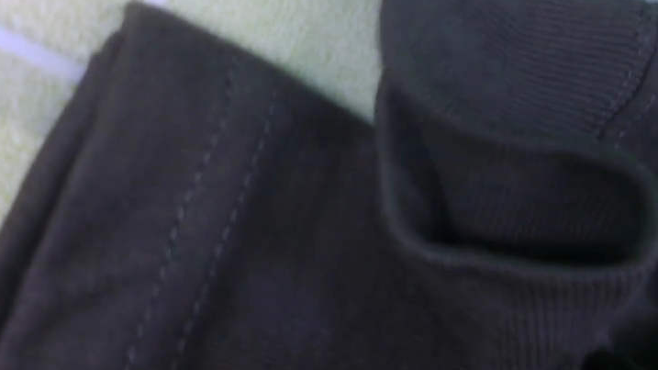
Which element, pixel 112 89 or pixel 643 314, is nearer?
pixel 112 89

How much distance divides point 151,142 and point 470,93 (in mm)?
46

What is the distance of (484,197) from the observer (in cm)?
11.4

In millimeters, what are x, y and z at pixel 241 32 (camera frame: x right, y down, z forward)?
(-12, -20, 112)

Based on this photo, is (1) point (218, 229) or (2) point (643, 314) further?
(2) point (643, 314)

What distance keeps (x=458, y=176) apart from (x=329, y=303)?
2.5 centimetres

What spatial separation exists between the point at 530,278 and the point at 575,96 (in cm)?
3.5

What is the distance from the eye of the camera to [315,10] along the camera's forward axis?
118 mm

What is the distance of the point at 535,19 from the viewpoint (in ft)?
0.417

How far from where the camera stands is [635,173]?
111 millimetres

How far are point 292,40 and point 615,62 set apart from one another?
0.166ft

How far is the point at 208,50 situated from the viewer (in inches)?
4.26

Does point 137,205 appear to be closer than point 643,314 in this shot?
Yes

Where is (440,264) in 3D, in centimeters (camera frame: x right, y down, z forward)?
(1.5, 1.0, 10.8)

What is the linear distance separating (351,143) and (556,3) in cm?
4.0

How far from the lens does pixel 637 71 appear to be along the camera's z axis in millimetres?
129

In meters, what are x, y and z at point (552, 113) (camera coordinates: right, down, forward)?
(0.034, -0.011, 0.126)

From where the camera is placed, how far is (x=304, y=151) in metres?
0.116

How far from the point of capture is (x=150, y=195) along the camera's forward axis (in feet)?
0.337

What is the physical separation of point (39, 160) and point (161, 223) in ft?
0.053

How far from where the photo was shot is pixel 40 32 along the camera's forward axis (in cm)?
9.9
